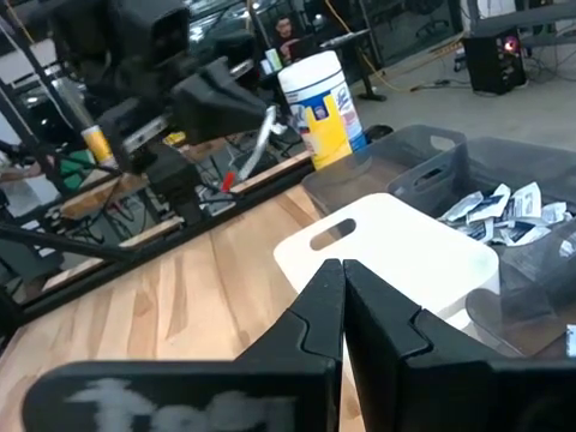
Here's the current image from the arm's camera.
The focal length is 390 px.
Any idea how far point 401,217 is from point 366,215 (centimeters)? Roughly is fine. 5 cm
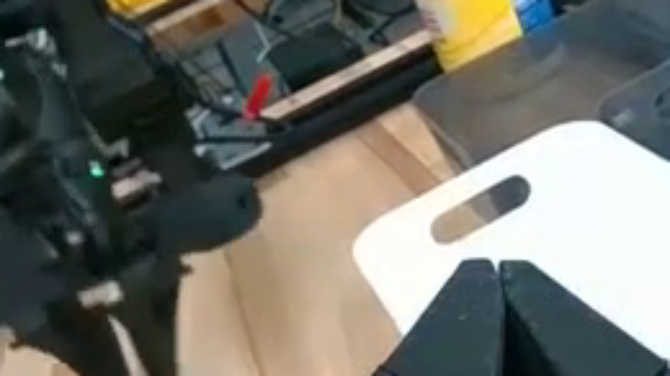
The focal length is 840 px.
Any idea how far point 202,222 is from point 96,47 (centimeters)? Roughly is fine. 29 cm
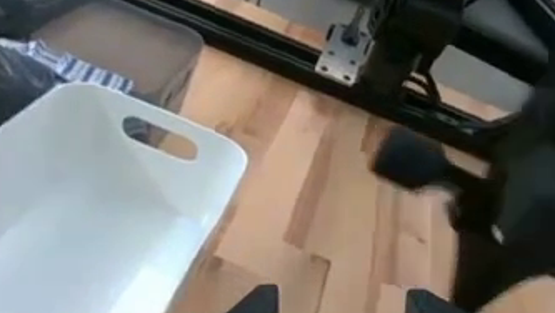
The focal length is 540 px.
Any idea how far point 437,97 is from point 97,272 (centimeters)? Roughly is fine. 48 cm
